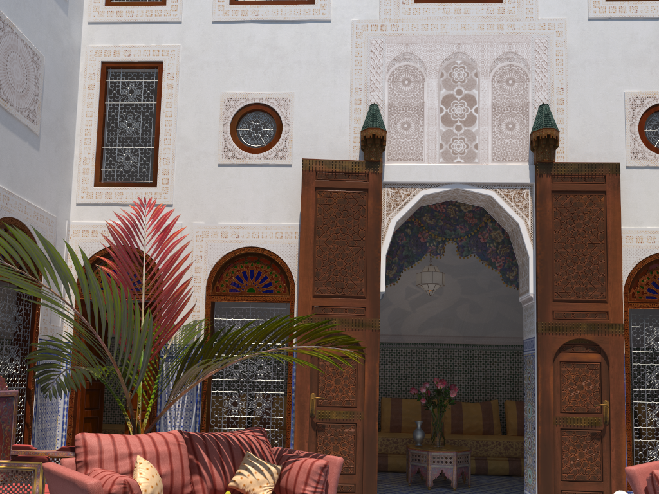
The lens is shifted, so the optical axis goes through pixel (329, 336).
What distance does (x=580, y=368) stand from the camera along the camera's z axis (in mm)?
3845

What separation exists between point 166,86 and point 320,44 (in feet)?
3.92

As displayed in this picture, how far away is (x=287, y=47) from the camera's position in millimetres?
4200

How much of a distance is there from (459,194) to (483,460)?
8.73 ft

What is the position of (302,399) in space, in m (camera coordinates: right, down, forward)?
(-0.19, 0.43, 3.86)

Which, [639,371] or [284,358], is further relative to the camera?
[639,371]

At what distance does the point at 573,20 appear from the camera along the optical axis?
412 centimetres

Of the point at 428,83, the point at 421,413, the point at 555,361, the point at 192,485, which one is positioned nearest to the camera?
the point at 192,485

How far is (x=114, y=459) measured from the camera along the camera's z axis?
2.61m

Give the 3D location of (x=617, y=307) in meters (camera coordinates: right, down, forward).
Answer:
(1.97, -0.19, 3.85)

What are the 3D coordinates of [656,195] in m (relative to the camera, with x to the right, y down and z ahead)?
(2.31, -0.99, 3.98)

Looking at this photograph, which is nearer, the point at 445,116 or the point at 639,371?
the point at 445,116

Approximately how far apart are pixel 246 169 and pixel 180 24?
1.25 m

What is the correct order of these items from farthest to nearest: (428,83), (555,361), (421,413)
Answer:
1. (421,413)
2. (428,83)
3. (555,361)

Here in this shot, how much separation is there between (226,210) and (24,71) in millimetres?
1505

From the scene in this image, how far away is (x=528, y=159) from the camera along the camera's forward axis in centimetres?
404

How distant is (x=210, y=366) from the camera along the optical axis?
116 inches

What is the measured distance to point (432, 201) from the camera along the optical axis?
4.23m

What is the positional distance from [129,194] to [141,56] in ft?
3.51

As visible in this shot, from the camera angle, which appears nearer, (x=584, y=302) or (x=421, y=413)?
(x=584, y=302)

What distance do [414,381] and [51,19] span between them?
4561 millimetres

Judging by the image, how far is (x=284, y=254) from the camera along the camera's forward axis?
13.3 feet

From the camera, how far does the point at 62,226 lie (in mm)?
4065
